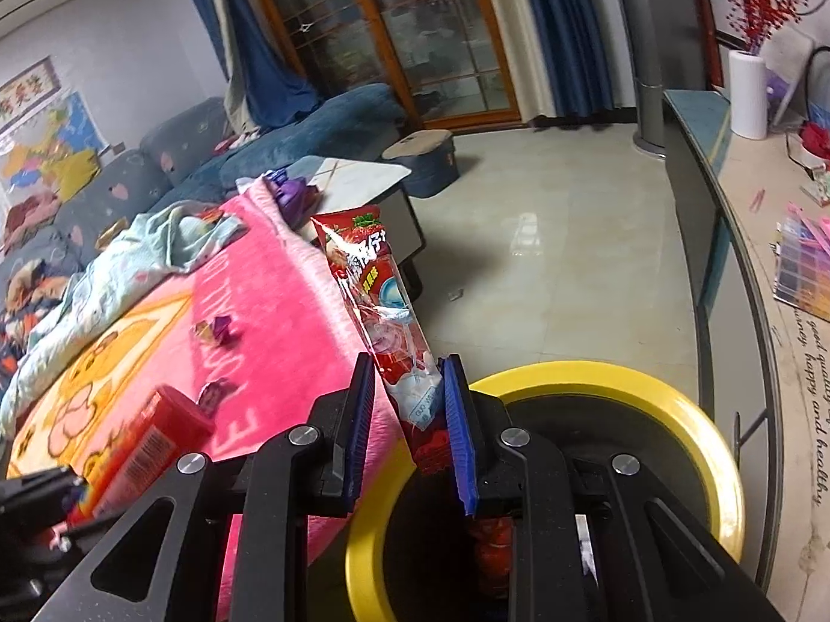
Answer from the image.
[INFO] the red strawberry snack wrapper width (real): 19 millimetres.
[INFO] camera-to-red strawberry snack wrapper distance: 136 millimetres.
